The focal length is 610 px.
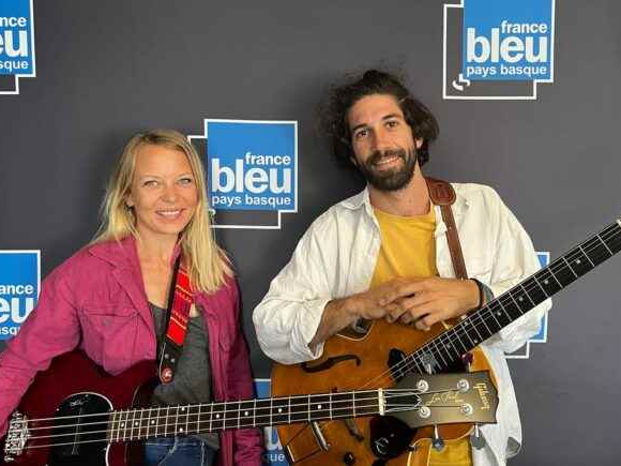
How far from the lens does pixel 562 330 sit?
2.01 metres

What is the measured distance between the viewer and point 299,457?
1.64 meters

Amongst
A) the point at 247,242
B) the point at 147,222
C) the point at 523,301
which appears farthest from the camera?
the point at 247,242

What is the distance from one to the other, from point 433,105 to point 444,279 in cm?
68

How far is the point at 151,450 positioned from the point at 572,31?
5.87 ft

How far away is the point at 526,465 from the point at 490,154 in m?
1.05

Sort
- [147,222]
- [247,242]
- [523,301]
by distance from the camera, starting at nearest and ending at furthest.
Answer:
[523,301]
[147,222]
[247,242]

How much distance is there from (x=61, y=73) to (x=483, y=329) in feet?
5.05

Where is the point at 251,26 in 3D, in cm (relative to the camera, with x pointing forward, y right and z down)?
(197, -19, -67)

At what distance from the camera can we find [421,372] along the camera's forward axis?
4.88 ft

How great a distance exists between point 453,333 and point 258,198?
836mm

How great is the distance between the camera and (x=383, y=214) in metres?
1.76

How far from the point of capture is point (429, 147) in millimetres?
1997

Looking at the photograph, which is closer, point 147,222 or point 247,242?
point 147,222

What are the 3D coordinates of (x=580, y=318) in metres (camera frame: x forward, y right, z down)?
(2.00, 0.90, 0.28)

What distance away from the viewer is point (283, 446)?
1.68 meters

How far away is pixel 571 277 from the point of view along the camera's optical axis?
140 centimetres

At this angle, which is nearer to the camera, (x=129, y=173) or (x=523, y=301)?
(x=523, y=301)

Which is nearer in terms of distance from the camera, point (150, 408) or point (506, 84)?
point (150, 408)

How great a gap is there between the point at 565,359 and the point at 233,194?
1.23m

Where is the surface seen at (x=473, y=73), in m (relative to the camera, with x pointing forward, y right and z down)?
(1.96, 0.53, -0.52)

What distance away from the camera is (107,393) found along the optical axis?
1.59m

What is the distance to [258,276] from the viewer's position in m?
2.05
